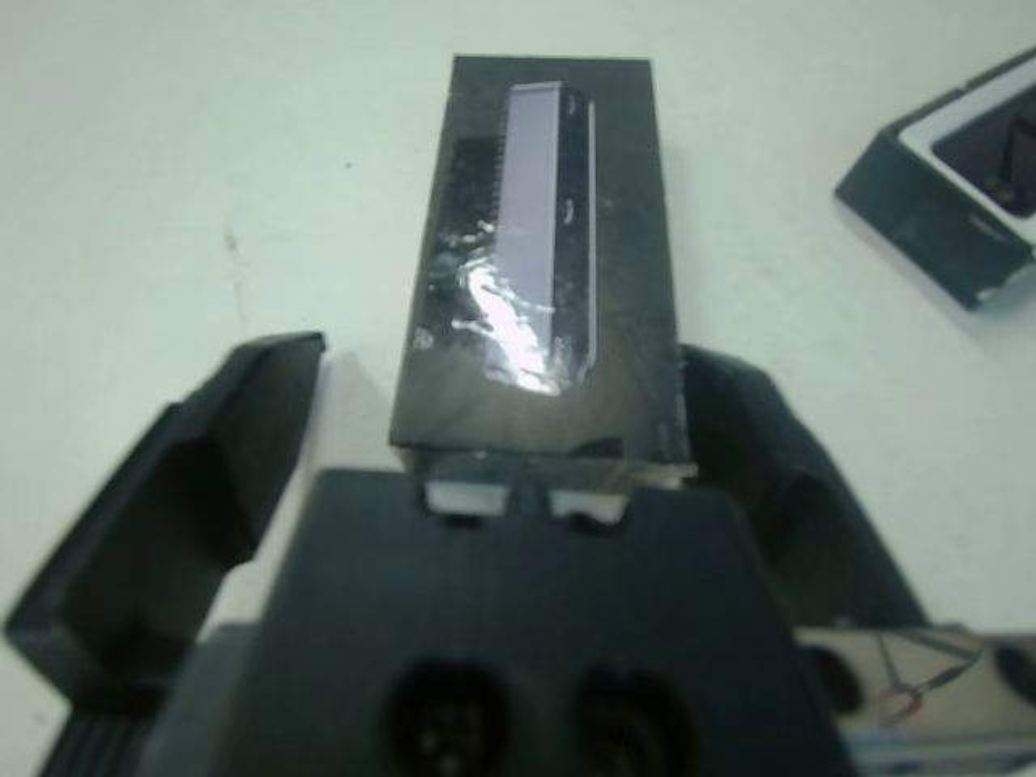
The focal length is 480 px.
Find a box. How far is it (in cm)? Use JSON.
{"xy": [541, 355], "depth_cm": 9.0}
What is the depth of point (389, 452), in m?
0.109
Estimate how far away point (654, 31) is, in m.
0.174
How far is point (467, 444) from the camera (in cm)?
8.3
